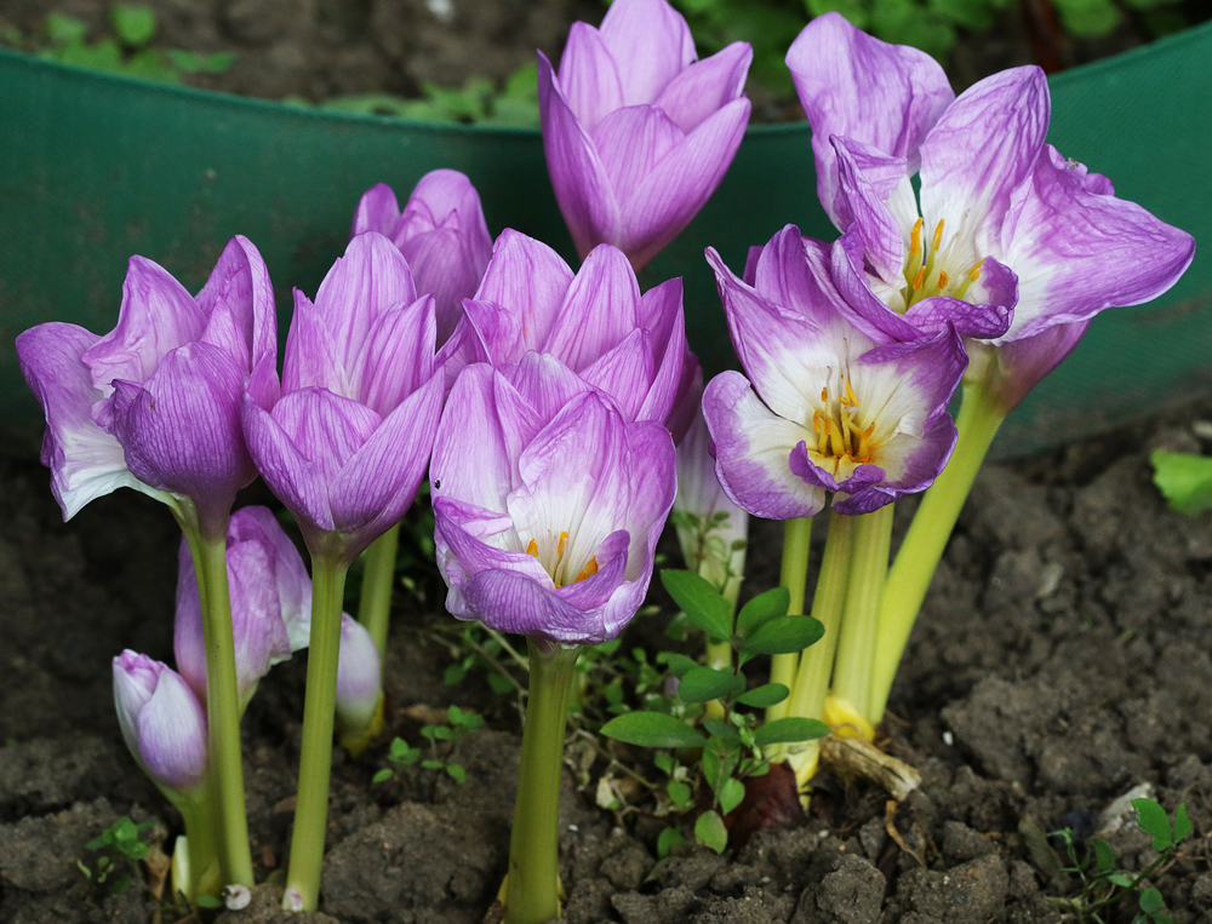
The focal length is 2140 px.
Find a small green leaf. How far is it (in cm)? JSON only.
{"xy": [652, 730], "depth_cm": 41.1}
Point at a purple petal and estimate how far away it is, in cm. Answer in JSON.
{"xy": [864, 93], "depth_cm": 41.6}
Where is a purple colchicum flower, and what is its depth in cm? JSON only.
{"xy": [968, 202], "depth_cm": 40.9}
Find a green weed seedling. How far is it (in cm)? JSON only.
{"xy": [722, 724], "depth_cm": 42.1}
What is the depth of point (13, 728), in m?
0.50
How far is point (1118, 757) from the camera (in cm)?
46.4
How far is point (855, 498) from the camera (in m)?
0.38
